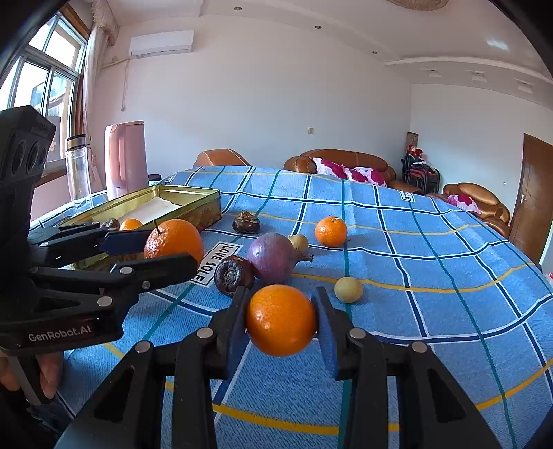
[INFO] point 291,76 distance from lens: 7.5 feet
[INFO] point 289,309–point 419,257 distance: 0.9 feet
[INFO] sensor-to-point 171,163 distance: 7.3 feet
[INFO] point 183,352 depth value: 0.2 feet
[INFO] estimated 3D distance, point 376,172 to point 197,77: 9.1 feet
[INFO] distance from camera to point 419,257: 0.9 feet
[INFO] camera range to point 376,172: 9.3 feet
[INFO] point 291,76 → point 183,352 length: 10.5 feet
